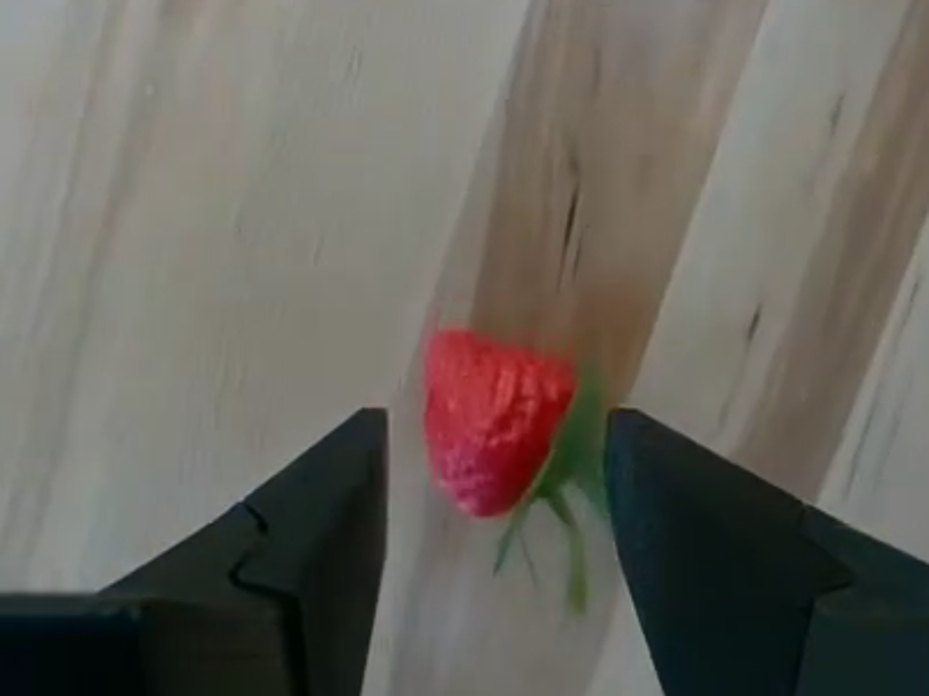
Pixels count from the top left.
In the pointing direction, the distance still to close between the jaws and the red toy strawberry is 0.027 m.
